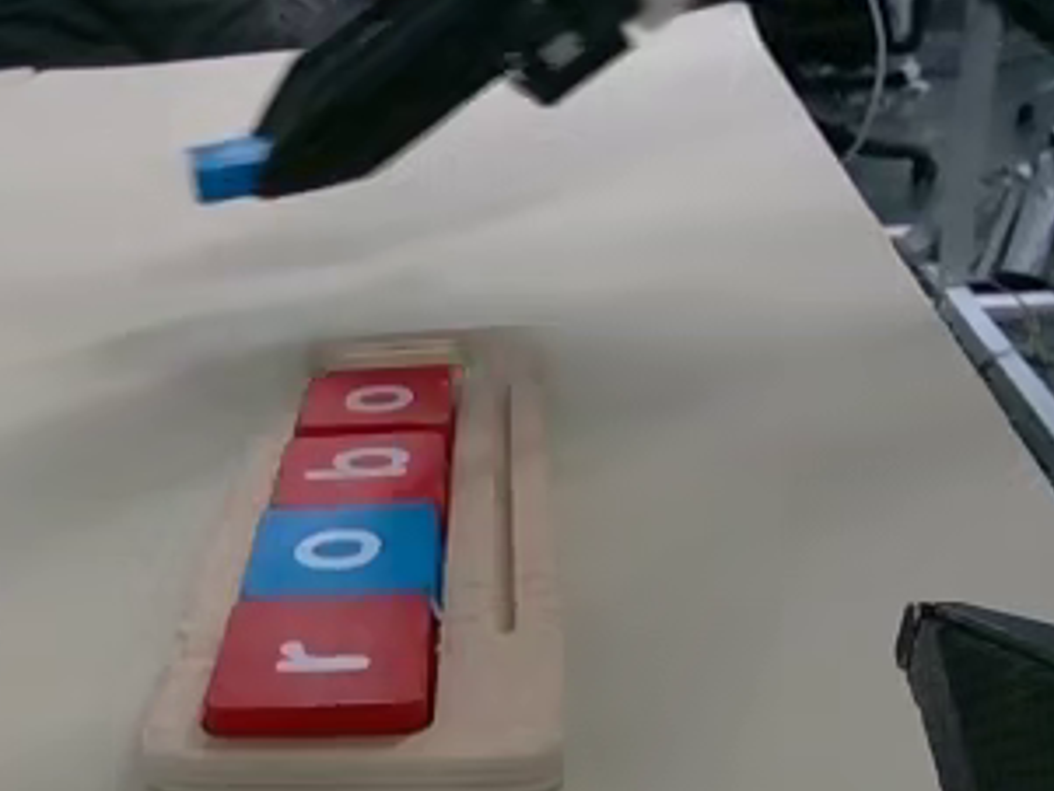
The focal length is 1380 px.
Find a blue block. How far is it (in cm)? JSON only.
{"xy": [348, 547], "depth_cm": 23.4}
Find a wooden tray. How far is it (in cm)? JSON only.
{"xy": [495, 736], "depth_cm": 19.2}
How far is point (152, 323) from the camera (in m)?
0.367
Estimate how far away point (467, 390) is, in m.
0.297
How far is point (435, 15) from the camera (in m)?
0.314
